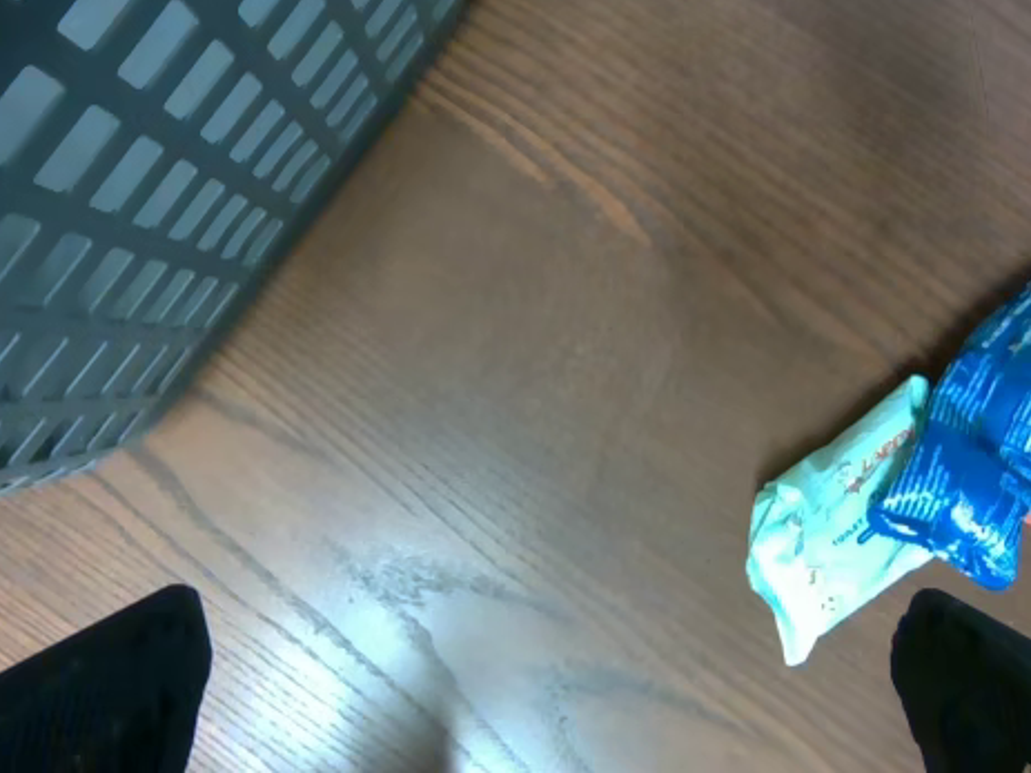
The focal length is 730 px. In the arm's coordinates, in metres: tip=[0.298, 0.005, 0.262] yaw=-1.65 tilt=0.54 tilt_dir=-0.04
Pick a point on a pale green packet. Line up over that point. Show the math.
Pale green packet: pixel (825, 562)
Where the gripper would land: (558, 487)
Error right in the picture ≈ 0.121 m
Error up in the picture ≈ -0.030 m
Picture right, in the arm's axes = (cos(yaw), sin(yaw)) = (cos(-1.65), sin(-1.65)) = (-0.079, -0.997)
Picture up, in the arm's axes = (-sin(yaw), cos(yaw)) = (0.997, -0.079)
Move = error right * picture right + error up * picture up = 0.121 * (-0.079, -0.997) + (-0.030) * (0.997, -0.079) = (-0.039, -0.118) m
Goal = tip + move = (0.298, 0.005) + (-0.039, -0.118) = (0.259, -0.113) m
Length of the move = sqrt((-0.039)^2 + (-0.118)^2) = 0.124 m
Already lined up (within 0.02 m)? 0.124 >= 0.02, so no
